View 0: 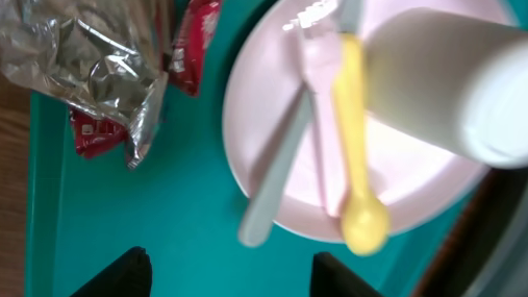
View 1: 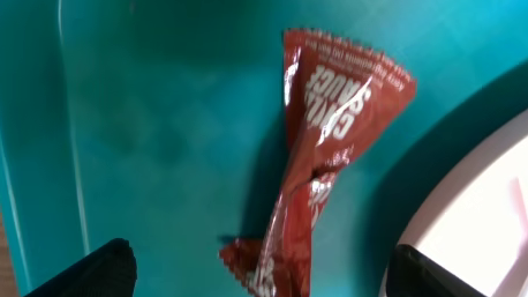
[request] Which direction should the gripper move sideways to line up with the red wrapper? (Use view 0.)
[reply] left
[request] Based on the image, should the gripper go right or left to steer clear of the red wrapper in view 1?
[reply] left
